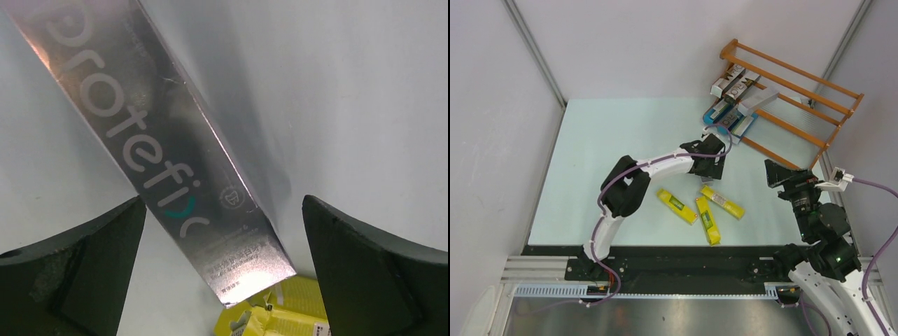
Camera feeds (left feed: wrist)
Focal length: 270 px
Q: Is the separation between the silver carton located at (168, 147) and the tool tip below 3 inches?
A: Yes
